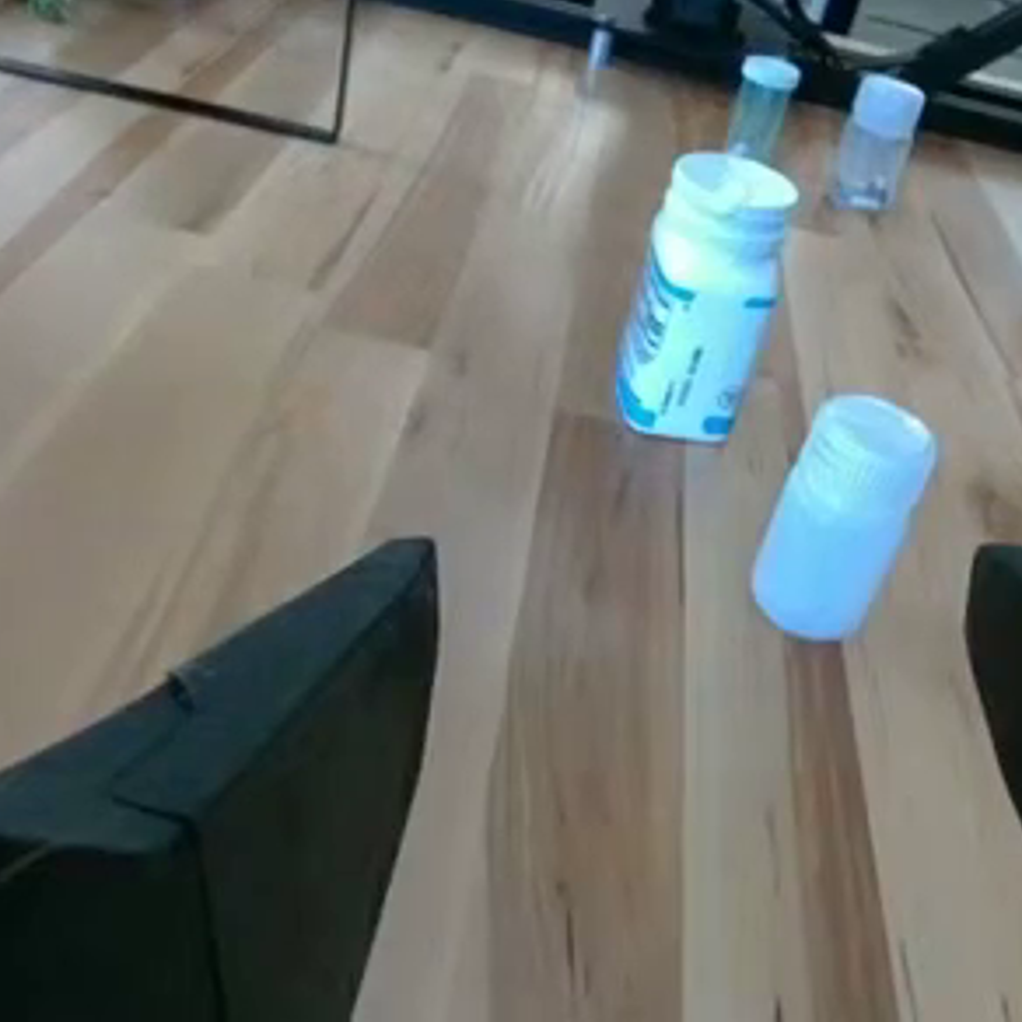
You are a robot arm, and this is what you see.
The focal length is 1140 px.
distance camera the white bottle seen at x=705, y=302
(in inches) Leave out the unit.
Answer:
13.6
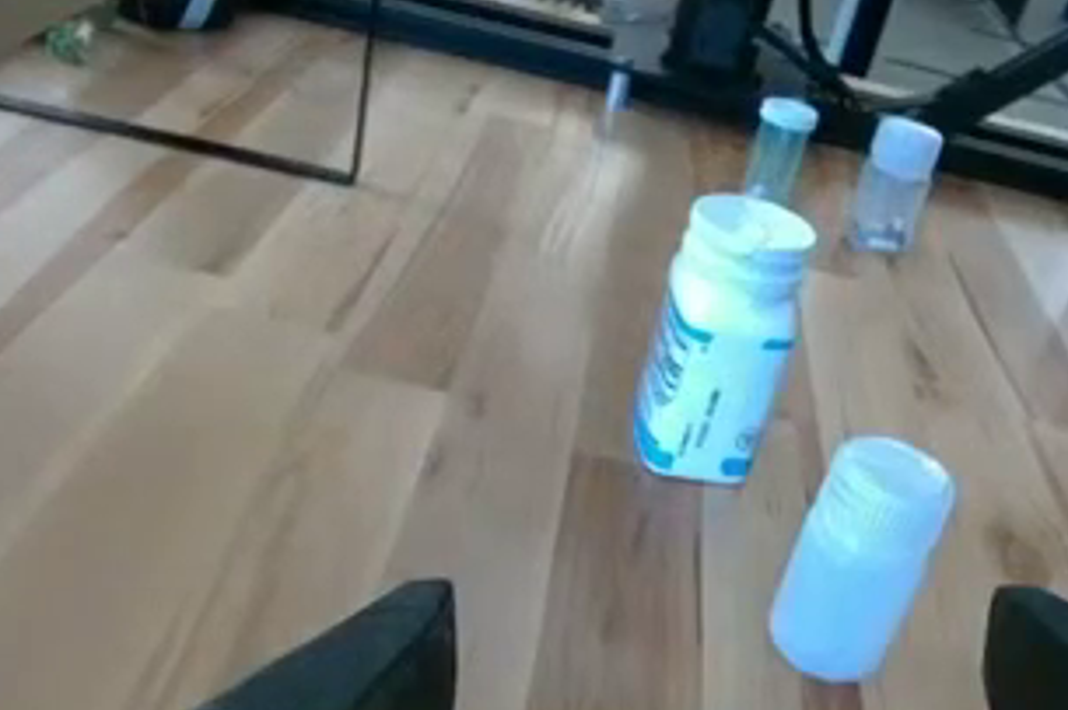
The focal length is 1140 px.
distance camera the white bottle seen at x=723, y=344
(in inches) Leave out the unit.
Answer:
13.6
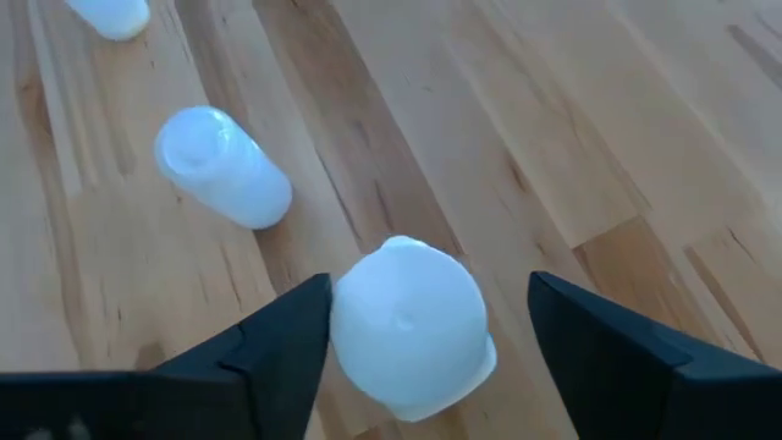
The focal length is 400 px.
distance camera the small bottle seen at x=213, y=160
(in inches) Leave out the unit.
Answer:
5.6
